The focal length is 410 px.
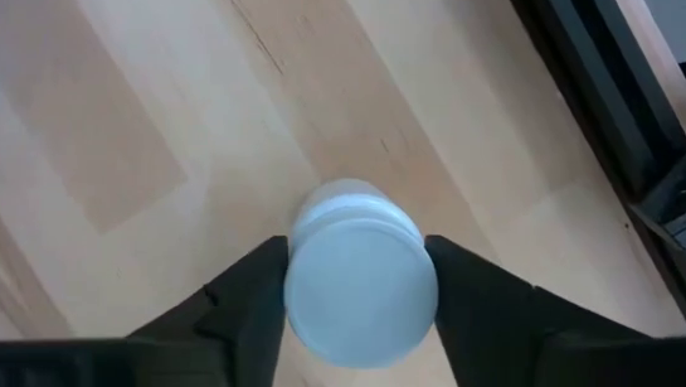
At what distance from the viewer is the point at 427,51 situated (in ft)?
0.52

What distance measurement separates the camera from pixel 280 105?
0.517ft

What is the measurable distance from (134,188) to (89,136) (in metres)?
0.03

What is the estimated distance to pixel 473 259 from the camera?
88mm

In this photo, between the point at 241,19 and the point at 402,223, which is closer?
the point at 402,223

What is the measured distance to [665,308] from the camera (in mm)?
173

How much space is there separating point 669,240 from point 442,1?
115 millimetres

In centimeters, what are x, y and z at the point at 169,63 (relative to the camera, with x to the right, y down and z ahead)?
(-6.7, -5.0, 15.4)

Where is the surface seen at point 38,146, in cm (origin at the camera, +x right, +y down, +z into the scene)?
(-12.0, -1.8, 15.5)

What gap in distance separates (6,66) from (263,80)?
10.0 cm

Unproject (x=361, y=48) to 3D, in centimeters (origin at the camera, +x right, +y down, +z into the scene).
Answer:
(0.7, -5.5, 15.6)

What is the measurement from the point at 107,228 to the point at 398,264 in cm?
12.8

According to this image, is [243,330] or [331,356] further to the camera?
[331,356]

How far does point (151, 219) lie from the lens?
16.0cm

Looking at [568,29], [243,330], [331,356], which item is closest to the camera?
[243,330]

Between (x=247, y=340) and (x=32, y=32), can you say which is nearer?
(x=247, y=340)

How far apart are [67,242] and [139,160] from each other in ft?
0.15

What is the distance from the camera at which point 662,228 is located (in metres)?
0.14

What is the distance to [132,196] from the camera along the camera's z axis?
15.9 cm

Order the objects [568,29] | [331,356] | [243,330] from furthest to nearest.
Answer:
[568,29]
[331,356]
[243,330]

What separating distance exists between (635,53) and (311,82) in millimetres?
112

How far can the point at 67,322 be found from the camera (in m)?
0.16

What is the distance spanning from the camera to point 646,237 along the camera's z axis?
0.547ft
